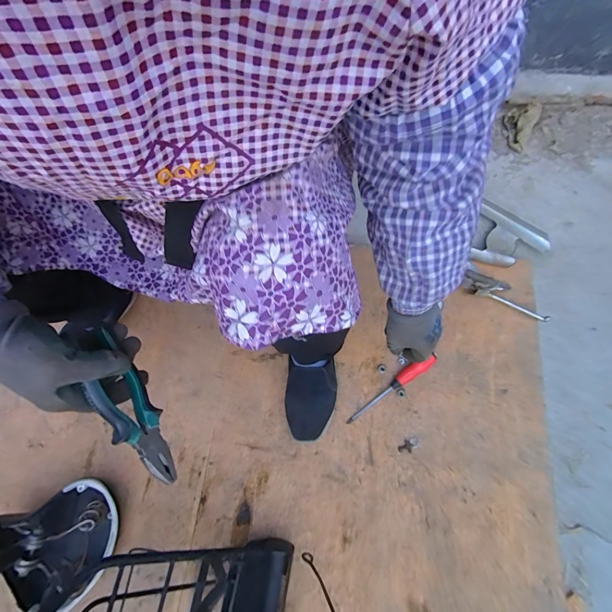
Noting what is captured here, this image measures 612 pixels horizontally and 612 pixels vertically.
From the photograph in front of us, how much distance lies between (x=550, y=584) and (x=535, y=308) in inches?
20.04

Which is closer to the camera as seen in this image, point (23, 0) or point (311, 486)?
point (23, 0)

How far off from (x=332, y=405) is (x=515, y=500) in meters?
0.38

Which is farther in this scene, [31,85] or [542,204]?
[542,204]

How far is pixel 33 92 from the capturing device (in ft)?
0.45

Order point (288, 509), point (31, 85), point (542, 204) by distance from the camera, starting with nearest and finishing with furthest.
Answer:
point (31, 85) → point (288, 509) → point (542, 204)

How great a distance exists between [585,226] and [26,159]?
1.07 m

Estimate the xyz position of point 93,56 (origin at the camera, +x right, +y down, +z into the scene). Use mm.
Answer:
(-85, -99, 133)

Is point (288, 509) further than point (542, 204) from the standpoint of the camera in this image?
No

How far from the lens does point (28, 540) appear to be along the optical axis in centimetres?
54.8

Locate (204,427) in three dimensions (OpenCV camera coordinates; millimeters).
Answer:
(-209, 251, 689)

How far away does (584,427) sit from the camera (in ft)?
2.25

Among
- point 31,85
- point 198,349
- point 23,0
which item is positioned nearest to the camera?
point 23,0

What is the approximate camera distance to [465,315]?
72.8 cm

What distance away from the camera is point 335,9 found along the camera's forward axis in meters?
0.14

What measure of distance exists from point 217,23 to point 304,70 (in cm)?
4.3

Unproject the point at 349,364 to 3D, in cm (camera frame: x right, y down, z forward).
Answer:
(9.3, 12.6, 71.7)

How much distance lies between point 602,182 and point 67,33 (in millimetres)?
1148

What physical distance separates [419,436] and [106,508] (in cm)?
60.9

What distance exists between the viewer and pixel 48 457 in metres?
0.67

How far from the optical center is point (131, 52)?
14.0 centimetres

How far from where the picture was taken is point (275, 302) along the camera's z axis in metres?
0.26

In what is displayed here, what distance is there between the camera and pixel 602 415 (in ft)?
2.27
